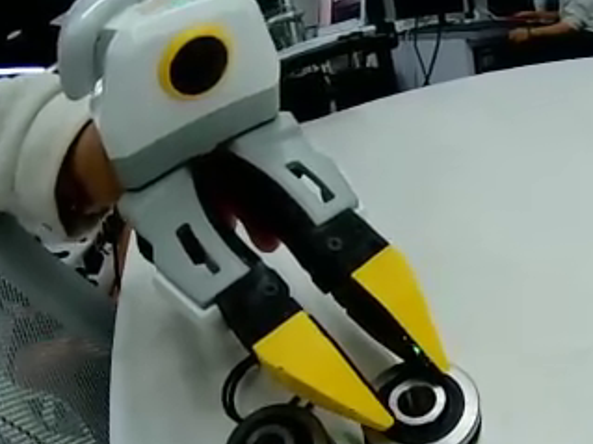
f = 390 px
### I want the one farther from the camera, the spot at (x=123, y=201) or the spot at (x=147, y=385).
spot at (x=147, y=385)

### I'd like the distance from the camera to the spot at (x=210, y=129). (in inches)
5.6

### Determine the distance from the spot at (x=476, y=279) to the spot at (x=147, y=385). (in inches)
7.4

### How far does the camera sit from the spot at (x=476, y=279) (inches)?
7.2

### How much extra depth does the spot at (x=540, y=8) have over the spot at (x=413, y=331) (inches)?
67.3

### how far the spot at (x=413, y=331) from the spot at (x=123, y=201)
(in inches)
4.6

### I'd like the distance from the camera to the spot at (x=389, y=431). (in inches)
4.3

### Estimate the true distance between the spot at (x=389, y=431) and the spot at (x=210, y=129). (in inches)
4.8

